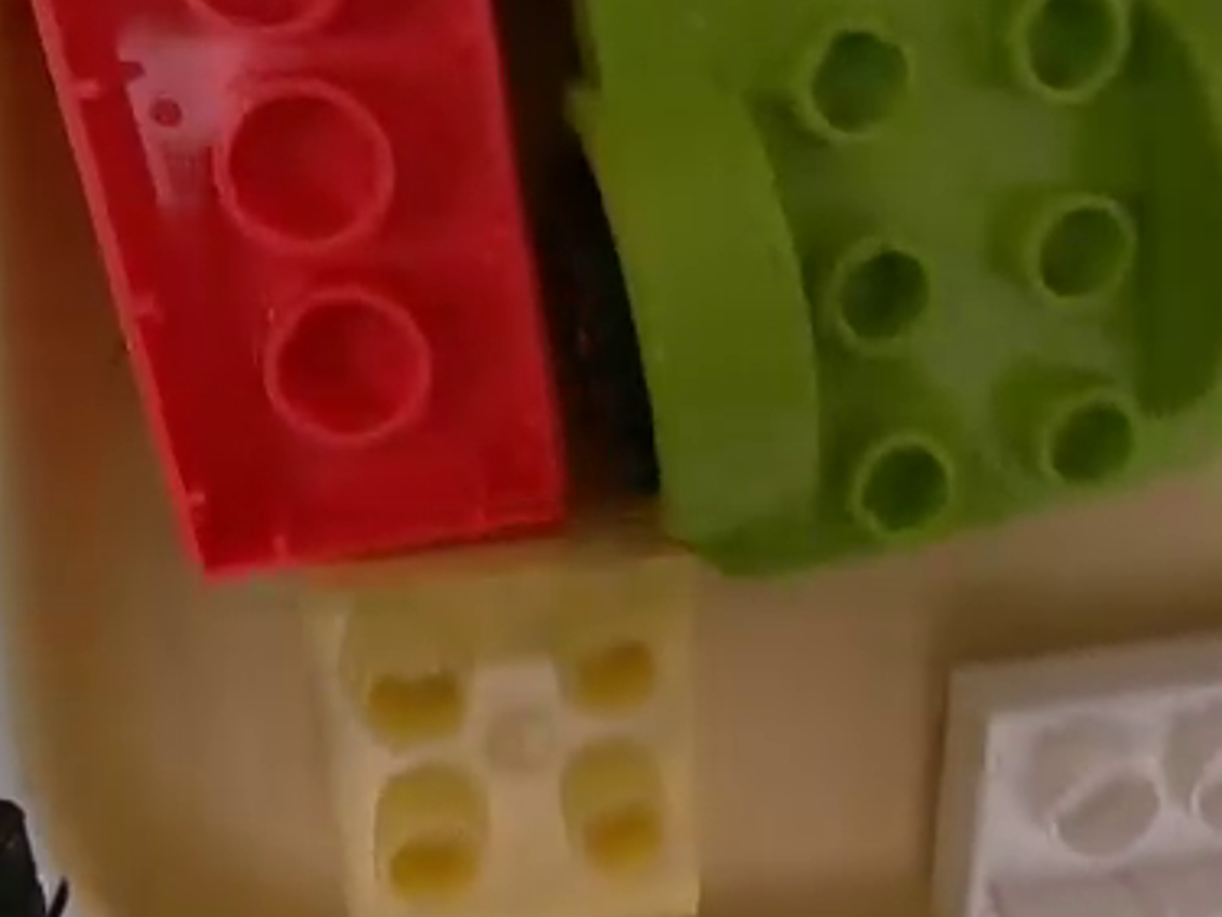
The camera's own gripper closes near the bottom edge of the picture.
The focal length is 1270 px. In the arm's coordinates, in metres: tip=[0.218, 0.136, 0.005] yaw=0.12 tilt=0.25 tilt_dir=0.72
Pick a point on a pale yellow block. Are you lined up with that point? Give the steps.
Pale yellow block: pixel (518, 759)
Spot straight below the gripper: (609, 744)
Error right in the image ≈ -0.008 m
Error up in the image ≈ 0.000 m
Image right, in the arm's axes = (cos(yaw), sin(yaw)) = (cos(0.12), sin(0.12)) = (0.993, 0.120)
Image up, in the arm's axes = (-sin(yaw), cos(yaw)) = (-0.120, 0.993)
Move = error right × image right + error up × image up = -0.008 × (0.993, 0.120) + 0.000 × (-0.120, 0.993) = (-0.008, -0.001) m
New position = tip + move = (0.218, 0.136) + (-0.008, -0.001) = (0.210, 0.135) m
Distance to move = √((-0.008)² + (-0.001)²) = 0.008 m
Lined up (within 0.02 m)? 0.008 < 0.02, so yes
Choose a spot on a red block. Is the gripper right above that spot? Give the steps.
Red block: pixel (281, 115)
Spot straight below the gripper: (609, 744)
Error right in the image ≈ -0.023 m
Error up in the image ≈ 0.055 m
Image right, in the arm's axes = (cos(yaw), sin(yaw)) = (cos(0.12), sin(0.12)) = (0.993, 0.120)
Image up, in the arm's axes = (-sin(yaw), cos(yaw)) = (-0.120, 0.993)
Move = error right × image right + error up × image up = -0.023 × (0.993, 0.120) + 0.055 × (-0.120, 0.993) = (-0.029, 0.052) m
New position = tip + move = (0.218, 0.136) + (-0.029, 0.052) = (0.189, 0.188) m
Distance to move = √((-0.029)² + 0.052²) = 0.060 m
Lined up (within 0.02 m)? 0.060 ≥ 0.02, so no
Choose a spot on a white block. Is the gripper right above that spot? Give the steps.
White block: pixel (1207, 772)
Spot straight below the gripper: (609, 744)
Error right in the image ≈ 0.068 m
Error up in the image ≈ -0.017 m
Image right, in the arm's axes = (cos(yaw), sin(yaw)) = (cos(0.12), sin(0.12)) = (0.993, 0.120)
Image up, in the arm's axes = (-sin(yaw), cos(yaw)) = (-0.120, 0.993)
Move = error right × image right + error up × image up = 0.068 × (0.993, 0.120) + (-0.017) × (-0.120, 0.993) = (0.070, -0.009) m
New position = tip + move = (0.218, 0.136) + (0.070, -0.009) = (0.288, 0.127) m
Distance to move = √(0.070² + (-0.009)²) = 0.071 m
Lined up (within 0.02 m)? 0.071 ≥ 0.02, so no
